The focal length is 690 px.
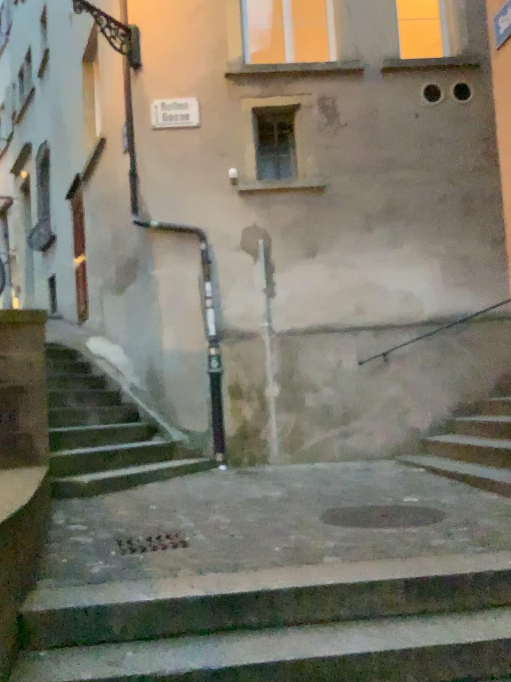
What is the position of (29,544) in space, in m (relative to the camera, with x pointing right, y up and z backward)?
(-0.90, -0.81, -2.73)

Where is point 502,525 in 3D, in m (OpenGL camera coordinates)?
(1.26, -0.94, -3.53)

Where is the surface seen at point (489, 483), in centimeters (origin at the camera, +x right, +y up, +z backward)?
(158, -96, -470)

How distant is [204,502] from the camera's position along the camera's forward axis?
15.6ft

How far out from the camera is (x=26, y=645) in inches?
97.3

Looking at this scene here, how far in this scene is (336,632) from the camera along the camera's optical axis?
8.39 ft

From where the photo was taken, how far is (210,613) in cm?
271

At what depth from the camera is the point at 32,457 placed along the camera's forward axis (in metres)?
4.81

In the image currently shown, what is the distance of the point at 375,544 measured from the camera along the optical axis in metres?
3.26

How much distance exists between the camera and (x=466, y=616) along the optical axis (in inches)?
105

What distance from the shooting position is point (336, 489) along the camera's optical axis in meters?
4.94

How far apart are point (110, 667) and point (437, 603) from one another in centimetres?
128

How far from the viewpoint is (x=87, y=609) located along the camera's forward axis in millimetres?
2678
